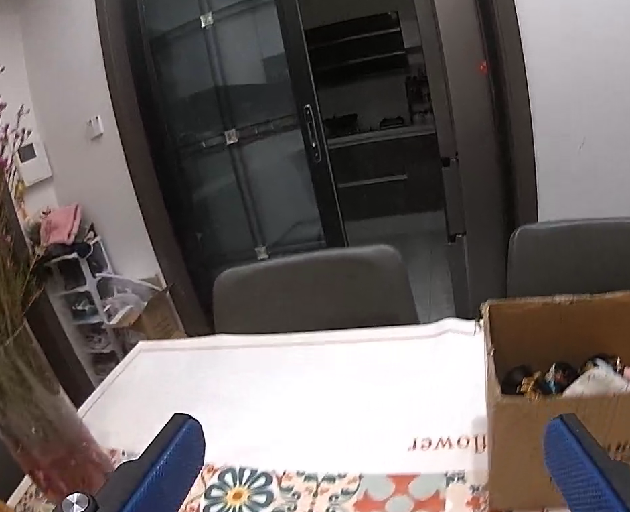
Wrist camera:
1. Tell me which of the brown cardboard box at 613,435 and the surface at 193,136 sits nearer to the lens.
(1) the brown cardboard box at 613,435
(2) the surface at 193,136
(1)
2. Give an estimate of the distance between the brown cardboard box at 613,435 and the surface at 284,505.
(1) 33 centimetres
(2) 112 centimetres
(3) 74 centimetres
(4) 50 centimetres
(1)
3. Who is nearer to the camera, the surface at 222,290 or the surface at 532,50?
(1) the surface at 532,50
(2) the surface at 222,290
(2)
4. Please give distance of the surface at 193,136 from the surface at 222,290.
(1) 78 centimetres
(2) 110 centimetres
(2)
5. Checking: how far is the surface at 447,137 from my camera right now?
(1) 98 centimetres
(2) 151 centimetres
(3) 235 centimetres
(2)
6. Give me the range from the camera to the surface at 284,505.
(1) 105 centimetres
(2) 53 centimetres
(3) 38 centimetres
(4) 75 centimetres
(3)
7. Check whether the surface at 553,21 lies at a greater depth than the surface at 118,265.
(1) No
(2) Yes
(1)
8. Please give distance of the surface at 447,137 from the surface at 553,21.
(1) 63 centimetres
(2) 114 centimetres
(1)
